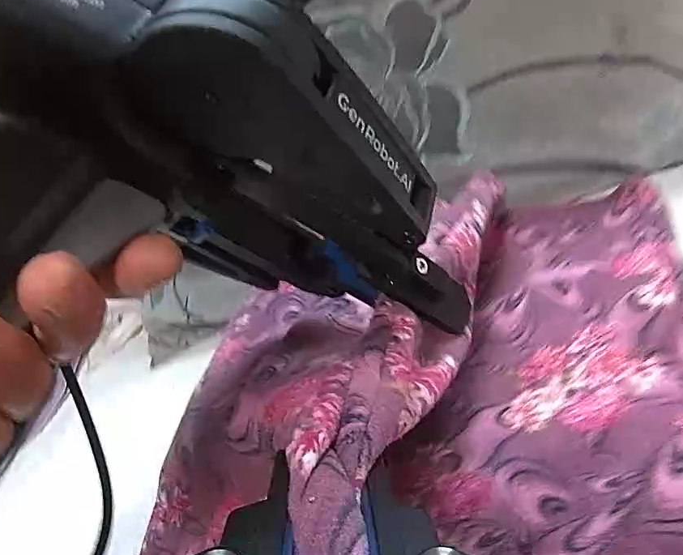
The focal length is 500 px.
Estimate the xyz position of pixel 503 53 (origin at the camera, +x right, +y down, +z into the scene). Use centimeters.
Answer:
(10.5, -14.8, 29.1)

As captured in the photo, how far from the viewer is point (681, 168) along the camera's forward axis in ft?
0.90

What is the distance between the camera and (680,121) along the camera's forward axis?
10.09 inches

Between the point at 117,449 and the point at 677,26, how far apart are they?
0.55m

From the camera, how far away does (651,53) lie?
24.7 centimetres

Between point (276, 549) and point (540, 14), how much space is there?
322 mm

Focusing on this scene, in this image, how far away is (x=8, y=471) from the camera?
0.56 m

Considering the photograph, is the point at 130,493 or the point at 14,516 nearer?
the point at 130,493

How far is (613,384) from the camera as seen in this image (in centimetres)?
16.2

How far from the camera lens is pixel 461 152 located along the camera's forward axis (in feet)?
1.05

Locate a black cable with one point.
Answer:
(104, 482)

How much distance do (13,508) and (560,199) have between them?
0.63m

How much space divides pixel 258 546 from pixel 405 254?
97 mm

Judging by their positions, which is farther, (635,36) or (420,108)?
(420,108)

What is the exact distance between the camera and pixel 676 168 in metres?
0.28

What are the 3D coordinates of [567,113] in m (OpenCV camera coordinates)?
(0.144, -0.108, 0.285)

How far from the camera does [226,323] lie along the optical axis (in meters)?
0.43

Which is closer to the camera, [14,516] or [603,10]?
[603,10]
